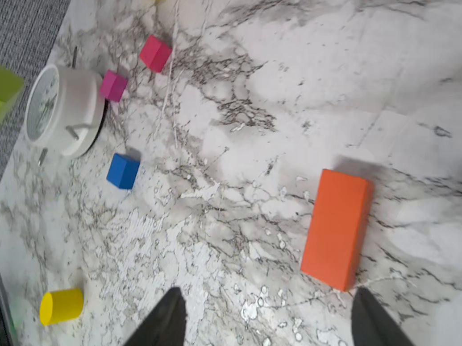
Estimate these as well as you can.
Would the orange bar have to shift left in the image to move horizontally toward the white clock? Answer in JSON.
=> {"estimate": "yes"}
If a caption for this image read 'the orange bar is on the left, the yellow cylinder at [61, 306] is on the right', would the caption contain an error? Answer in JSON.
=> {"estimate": "yes"}
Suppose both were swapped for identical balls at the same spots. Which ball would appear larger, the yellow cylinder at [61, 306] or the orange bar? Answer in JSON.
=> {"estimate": "the orange bar"}
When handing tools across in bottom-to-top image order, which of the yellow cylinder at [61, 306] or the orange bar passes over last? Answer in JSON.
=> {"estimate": "the orange bar"}
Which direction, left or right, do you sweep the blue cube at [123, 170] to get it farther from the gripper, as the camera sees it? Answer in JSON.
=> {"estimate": "left"}
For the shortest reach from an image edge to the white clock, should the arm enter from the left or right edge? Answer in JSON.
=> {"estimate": "left"}
